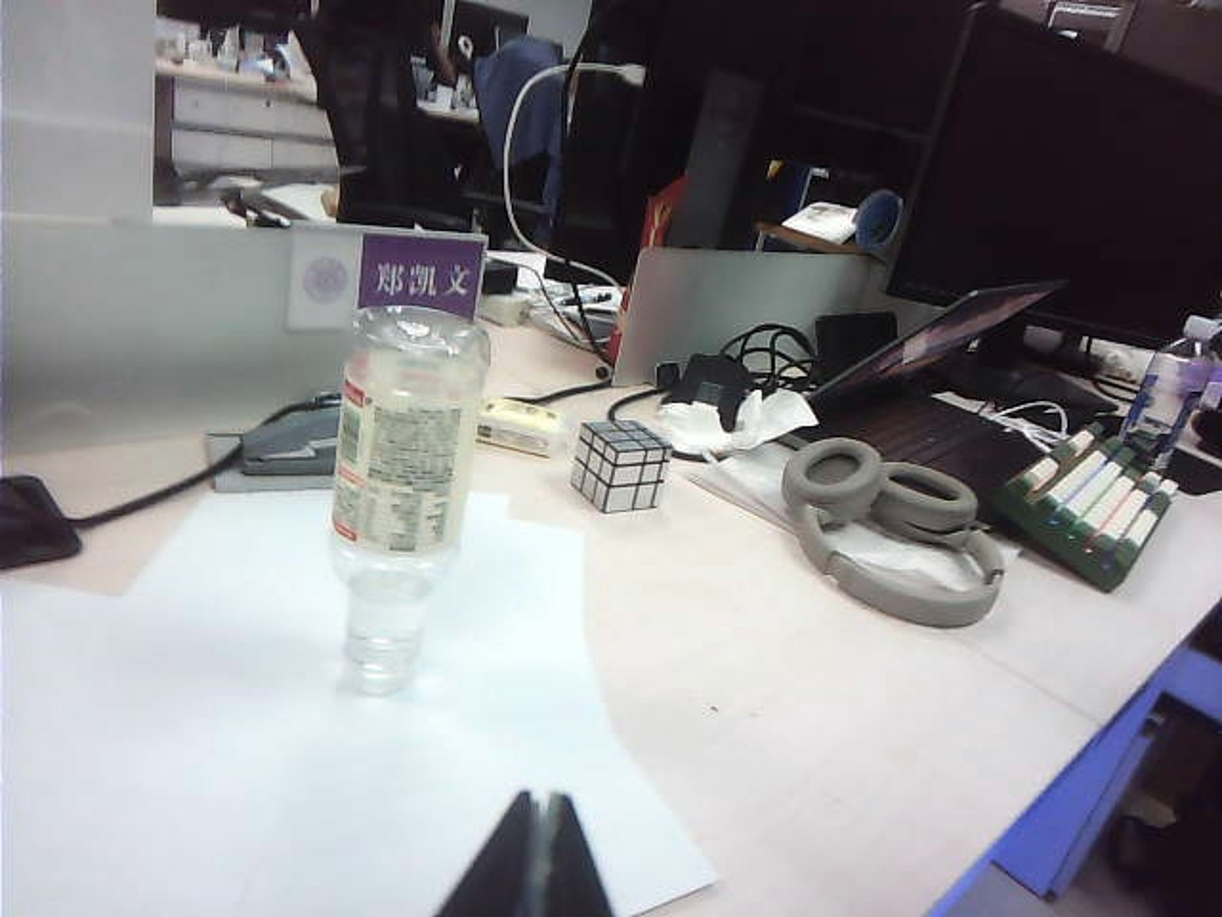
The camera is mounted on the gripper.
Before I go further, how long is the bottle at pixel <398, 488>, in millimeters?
205 millimeters.
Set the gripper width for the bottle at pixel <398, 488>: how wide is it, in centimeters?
6.2 centimeters.
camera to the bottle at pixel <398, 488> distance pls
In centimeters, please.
39.7 centimeters.
